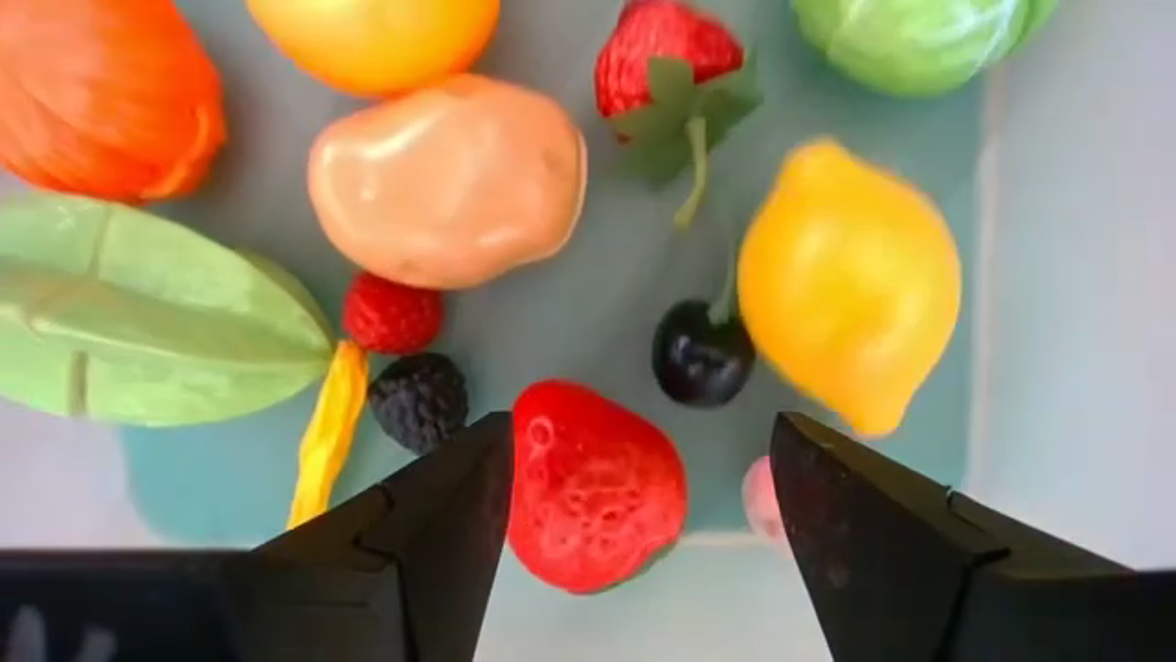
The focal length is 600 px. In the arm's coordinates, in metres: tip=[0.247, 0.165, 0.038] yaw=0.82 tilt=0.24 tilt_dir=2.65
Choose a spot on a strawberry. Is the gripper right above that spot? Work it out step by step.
Strawberry: at (596, 482)
Going straight down, the gripper lands at: (646, 411)
Error right in the picture ≈ -0.011 m
Error up in the picture ≈ -0.012 m
Picture right, in the arm's axes = (cos(yaw), sin(yaw)) = (cos(0.82), sin(0.82)) = (0.682, 0.731)
Picture up, in the arm's axes = (-sin(yaw), cos(yaw)) = (-0.731, 0.682)
Move = error right · picture right + error up · picture up = -0.011 · (0.682, 0.731) + (-0.012) · (-0.731, 0.682) = (0.001, -0.016) m
Goal = tip + move = (0.247, 0.165) + (0.001, -0.016) = (0.248, 0.149) m
Distance to move = √(0.001² + (-0.016)²) = 0.016 m
Lined up (within 0.02 m)? 0.016 < 0.02, so yes
